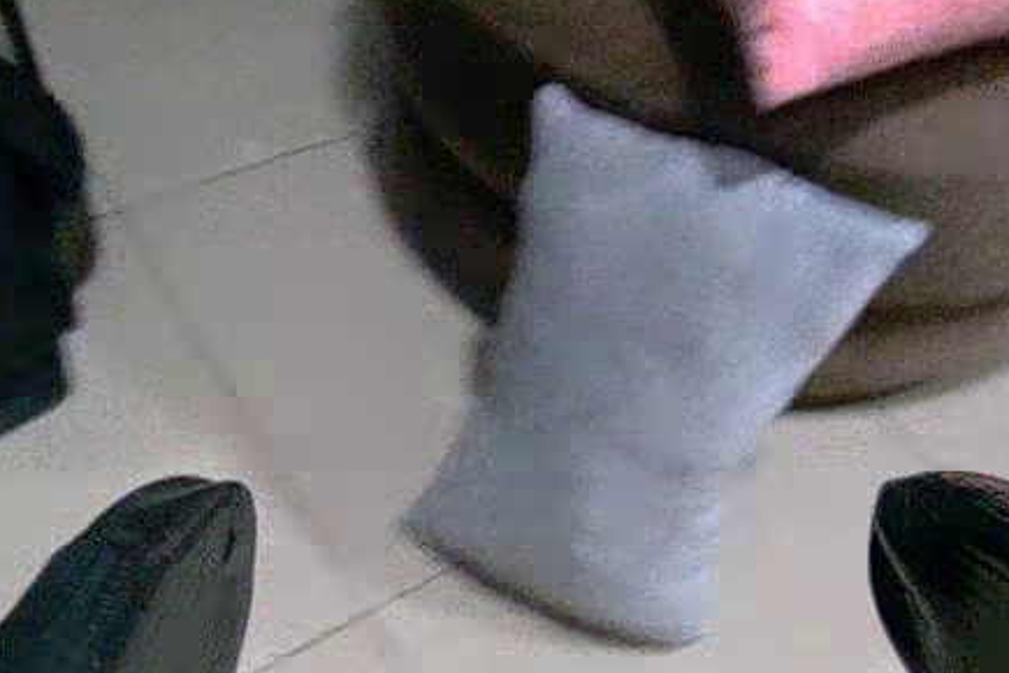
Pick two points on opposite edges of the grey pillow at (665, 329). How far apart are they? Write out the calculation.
Actual size ≈ 39.4 cm
Opposite edges: (552, 610), (736, 154)
Size in the image = √((736 − 552)² + (610 − 154)²) = 492 px
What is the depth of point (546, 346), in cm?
70.9
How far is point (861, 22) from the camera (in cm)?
57.3
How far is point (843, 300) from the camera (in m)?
0.644
